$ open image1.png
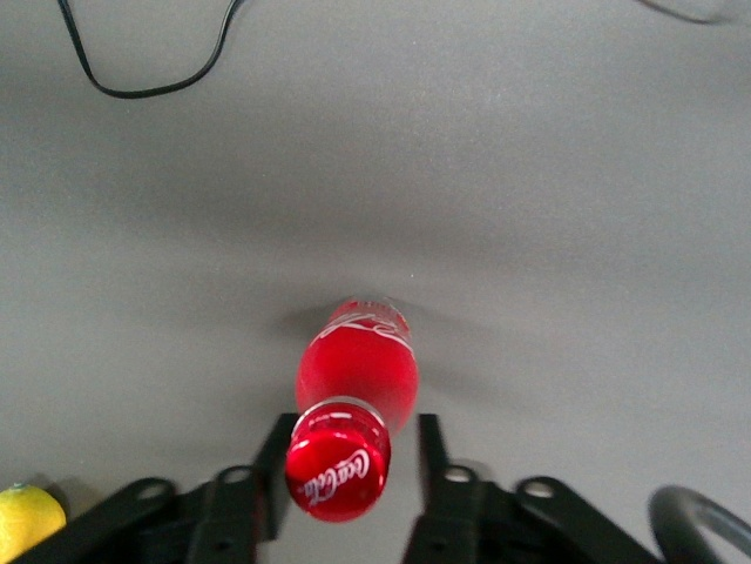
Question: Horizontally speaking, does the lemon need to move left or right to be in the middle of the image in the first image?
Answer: right

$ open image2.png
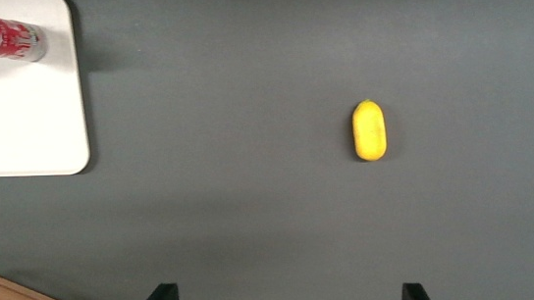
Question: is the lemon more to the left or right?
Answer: right

